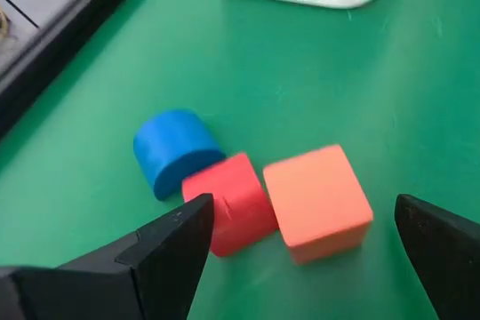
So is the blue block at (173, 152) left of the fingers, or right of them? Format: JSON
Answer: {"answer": "left"}
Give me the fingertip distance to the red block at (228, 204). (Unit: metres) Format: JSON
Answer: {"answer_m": 0.029}
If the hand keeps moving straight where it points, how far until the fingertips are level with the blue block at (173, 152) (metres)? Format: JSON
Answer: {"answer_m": 0.017}
